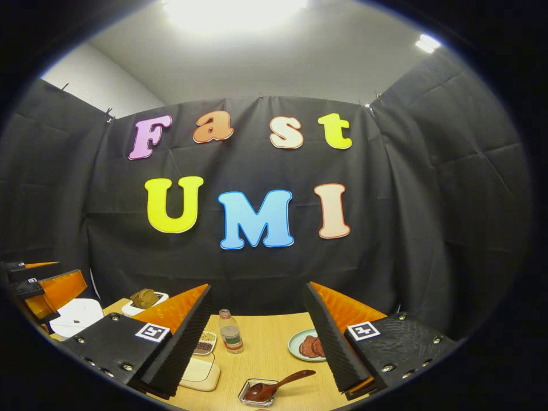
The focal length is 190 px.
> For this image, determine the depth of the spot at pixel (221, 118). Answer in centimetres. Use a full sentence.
Looking through the camera, the spot at pixel (221, 118) is about 99.0 centimetres away.
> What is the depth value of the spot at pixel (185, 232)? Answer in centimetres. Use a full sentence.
In this image, the depth of the spot at pixel (185, 232) is roughly 84.0 centimetres.
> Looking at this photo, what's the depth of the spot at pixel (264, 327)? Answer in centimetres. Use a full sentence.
The spot at pixel (264, 327) appears at a camera distance of 57.8 centimetres.
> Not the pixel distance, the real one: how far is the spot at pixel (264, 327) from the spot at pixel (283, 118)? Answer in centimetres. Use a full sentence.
The spot at pixel (283, 118) lies at a distance from the spot at pixel (264, 327) of about 127.5 centimetres.
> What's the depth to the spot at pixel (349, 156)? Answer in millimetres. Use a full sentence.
The spot at pixel (349, 156) has a depth from the camera of 1029 millimetres.
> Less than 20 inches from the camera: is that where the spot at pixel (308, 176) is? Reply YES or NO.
NO
